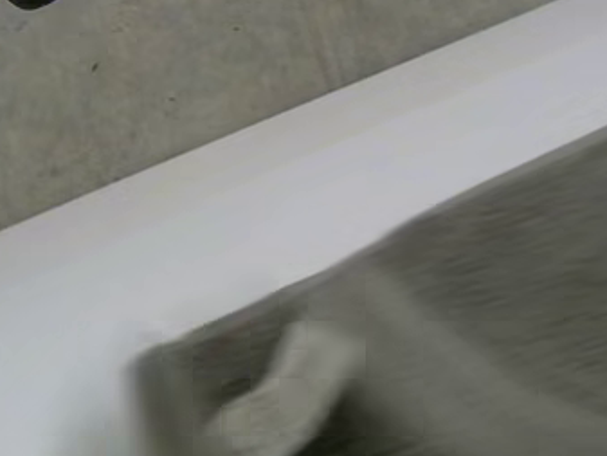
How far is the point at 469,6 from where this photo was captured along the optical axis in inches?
27.87

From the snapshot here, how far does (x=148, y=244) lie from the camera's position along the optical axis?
475 millimetres

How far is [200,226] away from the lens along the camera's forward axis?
0.48 meters

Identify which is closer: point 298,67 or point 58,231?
point 58,231

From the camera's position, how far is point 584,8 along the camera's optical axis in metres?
0.68

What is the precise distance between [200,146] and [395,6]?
0.772ft

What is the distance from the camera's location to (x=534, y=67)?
1.860ft

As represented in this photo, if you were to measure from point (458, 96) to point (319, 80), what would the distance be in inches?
6.43

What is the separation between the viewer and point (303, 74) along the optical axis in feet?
2.19

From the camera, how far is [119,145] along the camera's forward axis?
24.61 inches

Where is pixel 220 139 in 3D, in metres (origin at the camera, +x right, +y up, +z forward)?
(-0.076, 0.082, 0.648)

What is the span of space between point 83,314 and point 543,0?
580mm

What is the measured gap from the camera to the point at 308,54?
0.66 metres

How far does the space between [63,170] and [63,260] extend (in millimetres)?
145

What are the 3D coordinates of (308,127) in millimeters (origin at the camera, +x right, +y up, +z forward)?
(5, 86, 599)

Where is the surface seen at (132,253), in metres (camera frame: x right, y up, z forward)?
(-0.113, -0.016, 0.471)

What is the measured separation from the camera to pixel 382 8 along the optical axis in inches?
26.66

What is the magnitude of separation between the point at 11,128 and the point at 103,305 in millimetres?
257

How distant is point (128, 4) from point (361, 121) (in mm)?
224
